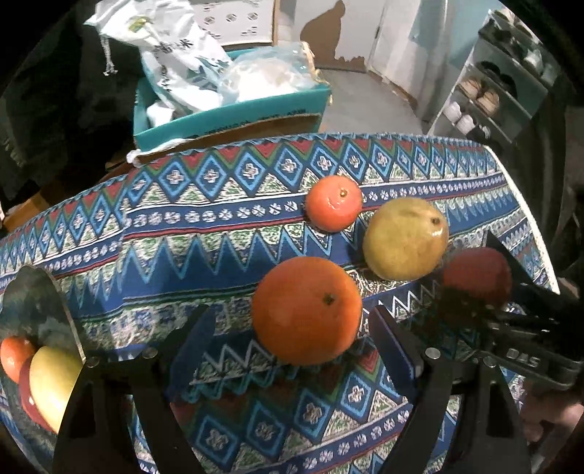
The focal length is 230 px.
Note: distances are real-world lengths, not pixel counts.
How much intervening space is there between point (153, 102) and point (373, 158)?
442mm

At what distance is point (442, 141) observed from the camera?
26.1cm

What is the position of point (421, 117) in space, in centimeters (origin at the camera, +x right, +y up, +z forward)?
(80.1, 78.5, 102.9)

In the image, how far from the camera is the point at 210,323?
4.02 inches

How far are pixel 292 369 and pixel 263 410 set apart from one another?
36 mm

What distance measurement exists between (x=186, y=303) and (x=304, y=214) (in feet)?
0.39

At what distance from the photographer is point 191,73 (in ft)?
0.90

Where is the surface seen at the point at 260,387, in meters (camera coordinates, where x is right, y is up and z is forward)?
(-0.020, -0.093, 0.125)

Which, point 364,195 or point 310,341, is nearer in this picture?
point 310,341

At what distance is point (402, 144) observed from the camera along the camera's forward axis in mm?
237

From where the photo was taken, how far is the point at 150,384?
5.2 cm

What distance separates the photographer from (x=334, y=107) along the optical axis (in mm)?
938

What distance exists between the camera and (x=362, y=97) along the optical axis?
104.5 cm

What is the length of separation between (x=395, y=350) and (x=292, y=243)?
121mm

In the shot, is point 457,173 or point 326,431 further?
point 457,173

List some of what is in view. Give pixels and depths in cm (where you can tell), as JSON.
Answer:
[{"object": "large orange", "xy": [307, 310], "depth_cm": 10.7}, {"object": "glass bowl", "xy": [44, 292]}, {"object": "yellow-green pear", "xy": [405, 239], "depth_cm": 12.8}, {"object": "shoe rack", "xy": [489, 95]}, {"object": "small orange", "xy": [334, 208], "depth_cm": 15.9}, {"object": "teal box", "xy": [226, 117], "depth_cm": 29.7}]

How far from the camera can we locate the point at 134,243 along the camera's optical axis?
0.14 m

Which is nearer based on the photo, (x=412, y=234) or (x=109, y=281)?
(x=412, y=234)
